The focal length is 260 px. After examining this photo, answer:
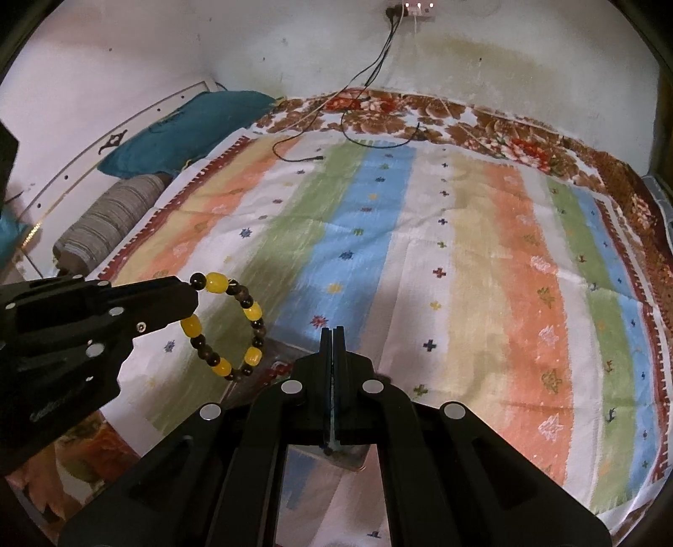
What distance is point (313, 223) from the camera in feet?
1.472

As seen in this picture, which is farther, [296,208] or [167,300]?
[296,208]

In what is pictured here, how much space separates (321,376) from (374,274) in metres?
0.289

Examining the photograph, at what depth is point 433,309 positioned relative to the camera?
31.9 centimetres

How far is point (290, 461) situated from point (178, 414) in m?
0.149

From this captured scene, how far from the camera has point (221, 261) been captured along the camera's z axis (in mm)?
407

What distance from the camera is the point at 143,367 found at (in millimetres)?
281

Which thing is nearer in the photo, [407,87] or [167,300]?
[167,300]

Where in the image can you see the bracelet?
(229, 326)

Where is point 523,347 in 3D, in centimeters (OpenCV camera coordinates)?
(25.0, 9.6, 27.0)

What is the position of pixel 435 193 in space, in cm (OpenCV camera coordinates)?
(20.7, -16.9, 48.9)

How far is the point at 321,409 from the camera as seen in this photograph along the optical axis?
0.239ft

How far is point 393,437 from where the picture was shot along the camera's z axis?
0.057 meters

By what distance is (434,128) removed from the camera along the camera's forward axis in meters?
0.681

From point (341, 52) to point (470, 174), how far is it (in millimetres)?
700

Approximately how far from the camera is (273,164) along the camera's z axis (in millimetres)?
617

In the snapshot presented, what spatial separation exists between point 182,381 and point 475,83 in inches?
44.62

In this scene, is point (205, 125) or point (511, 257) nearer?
point (511, 257)
